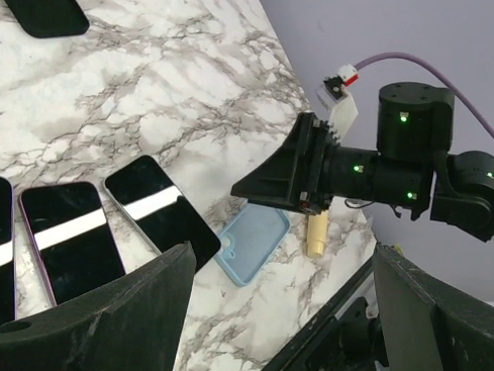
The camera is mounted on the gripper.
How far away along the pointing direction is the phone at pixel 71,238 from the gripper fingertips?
13.6 cm
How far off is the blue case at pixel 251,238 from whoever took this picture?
56.5 cm
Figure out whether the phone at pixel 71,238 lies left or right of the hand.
left
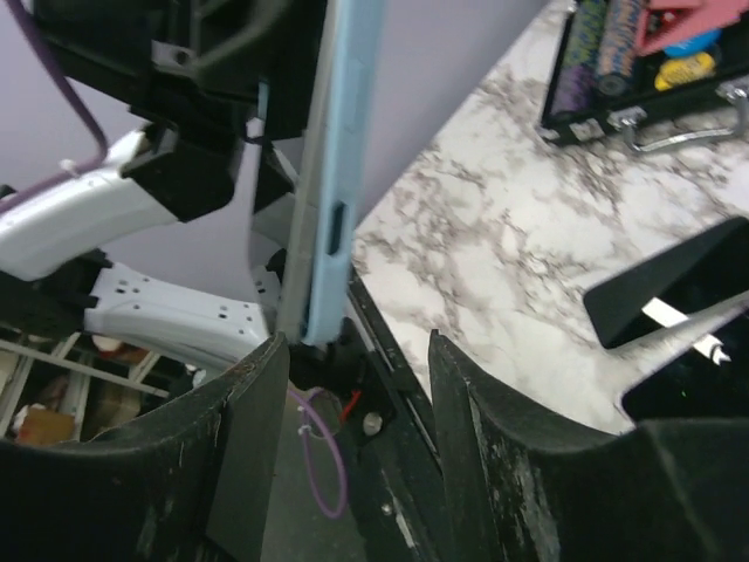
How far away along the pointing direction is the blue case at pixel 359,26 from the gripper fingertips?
4.4 cm
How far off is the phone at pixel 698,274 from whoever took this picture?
37.7 cm
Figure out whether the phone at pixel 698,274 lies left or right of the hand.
right
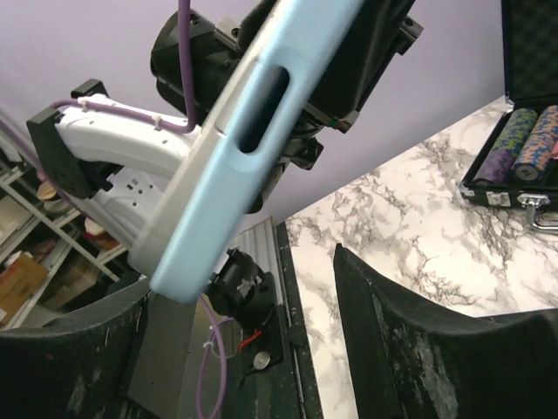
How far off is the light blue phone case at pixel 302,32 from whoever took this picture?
7.0 cm
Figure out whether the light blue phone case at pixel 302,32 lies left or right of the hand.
right
